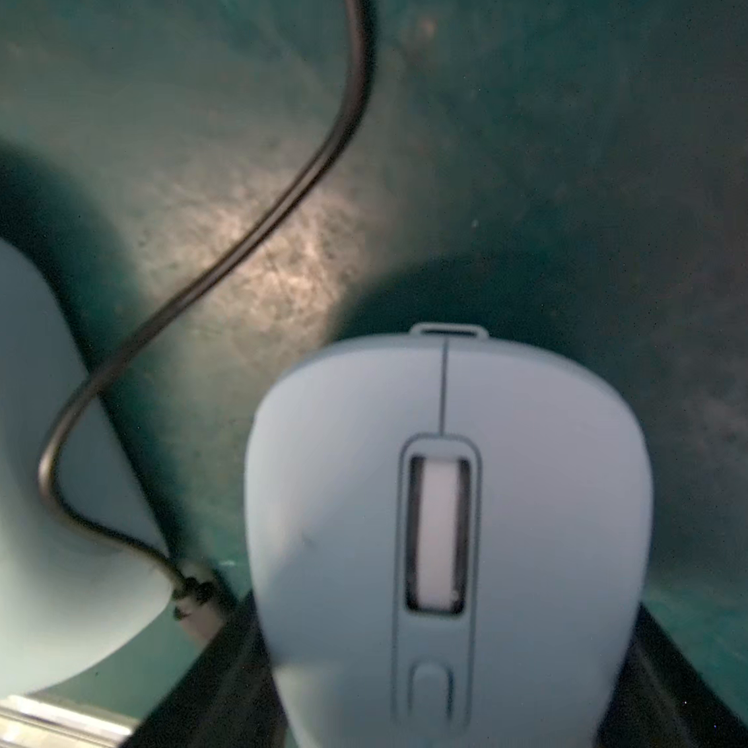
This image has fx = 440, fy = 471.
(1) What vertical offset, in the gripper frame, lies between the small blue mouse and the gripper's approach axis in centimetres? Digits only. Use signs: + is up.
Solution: 4.0
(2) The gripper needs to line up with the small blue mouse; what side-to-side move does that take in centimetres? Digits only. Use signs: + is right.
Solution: -0.2
